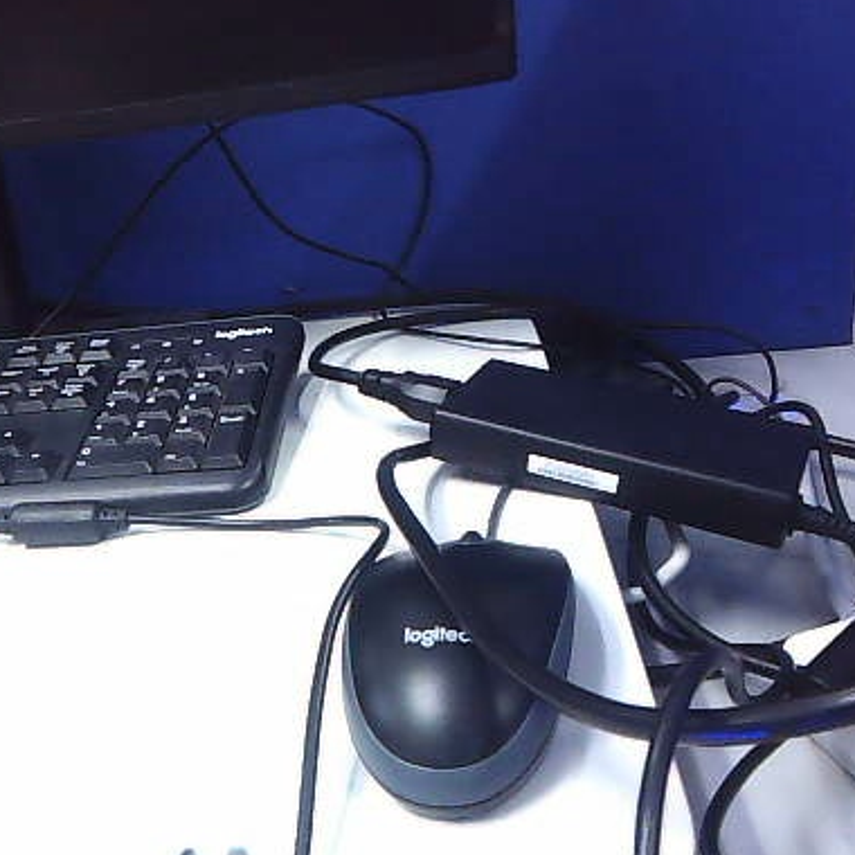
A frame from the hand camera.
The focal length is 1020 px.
Would it be a mistake to describe the power adapter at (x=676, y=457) as being to the left of the black mouse in this photo? Answer in JSON.
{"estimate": "yes"}

For an arm entering from the right edge of the camera's view, which of the black mouse or the power adapter is first in line? Answer in JSON.
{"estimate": "the power adapter"}

After turning the picture upside down, would the power adapter end up nearer the top edge than the black mouse? Answer in JSON.
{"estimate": "no"}

Using a camera frame where z increases straight out from the lens, is the z value of the black mouse smaller than that of the power adapter? Answer in JSON.
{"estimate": "yes"}

